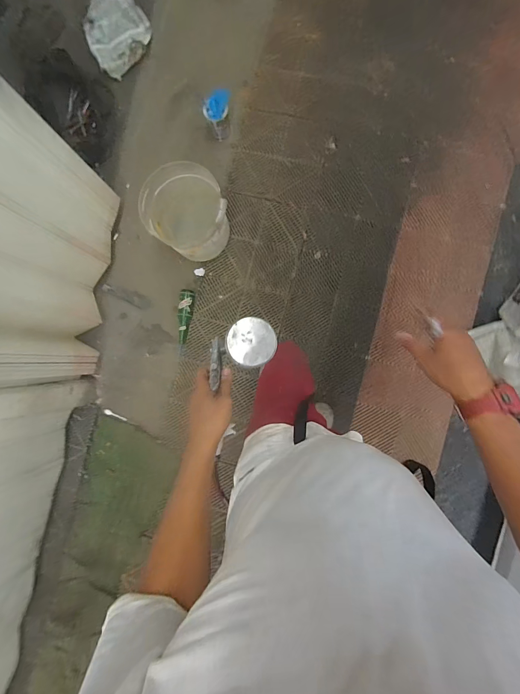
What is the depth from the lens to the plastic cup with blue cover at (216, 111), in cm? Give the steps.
Edges: (222, 88), (218, 140)
Actual span across the line of sight: about 23.5 cm
Span in the image = sqrt((222 - 218)^2 + (140 - 88)^2) = 52 px
Focal length: about 330 px
Depth = focal length * actual span / span in the image = 330 * 23.5 / 52 = 149.1 cm
